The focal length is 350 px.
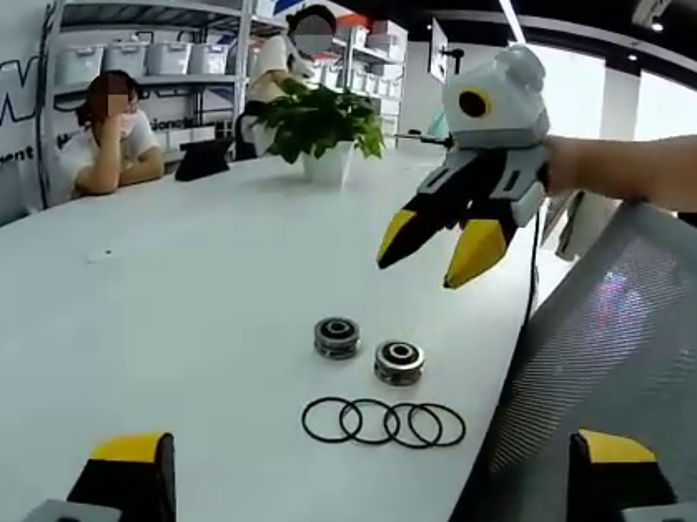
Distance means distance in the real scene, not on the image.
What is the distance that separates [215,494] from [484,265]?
0.221 metres

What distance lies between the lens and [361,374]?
285 mm

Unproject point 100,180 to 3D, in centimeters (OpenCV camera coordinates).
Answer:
(-76.9, -25.4, 86.4)

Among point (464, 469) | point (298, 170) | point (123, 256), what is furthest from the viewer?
point (298, 170)

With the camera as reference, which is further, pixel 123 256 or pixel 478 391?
pixel 123 256

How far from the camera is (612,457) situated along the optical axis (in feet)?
0.217

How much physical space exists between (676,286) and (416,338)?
9.55 inches

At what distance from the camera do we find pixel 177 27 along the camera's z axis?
2247 millimetres

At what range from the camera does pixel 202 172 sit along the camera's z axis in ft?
3.529

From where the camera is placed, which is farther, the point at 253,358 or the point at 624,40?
the point at 624,40

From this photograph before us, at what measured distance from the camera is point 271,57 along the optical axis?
4.584 feet

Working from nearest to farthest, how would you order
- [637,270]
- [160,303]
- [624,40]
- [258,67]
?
1. [637,270]
2. [160,303]
3. [258,67]
4. [624,40]

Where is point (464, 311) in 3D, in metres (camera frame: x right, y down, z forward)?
(0.134, 0.058, 0.386)

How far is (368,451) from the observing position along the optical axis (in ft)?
0.699

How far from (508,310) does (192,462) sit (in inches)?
14.61

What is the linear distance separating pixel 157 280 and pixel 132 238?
209mm

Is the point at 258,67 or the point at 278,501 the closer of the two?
the point at 278,501

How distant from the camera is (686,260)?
164mm

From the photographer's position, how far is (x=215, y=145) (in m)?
1.090

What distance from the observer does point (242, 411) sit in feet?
0.787

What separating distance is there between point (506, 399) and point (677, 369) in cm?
18.0

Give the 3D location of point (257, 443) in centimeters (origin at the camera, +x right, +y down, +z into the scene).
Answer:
(-6.6, 12.4, 21.4)

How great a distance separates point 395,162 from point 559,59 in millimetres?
4977
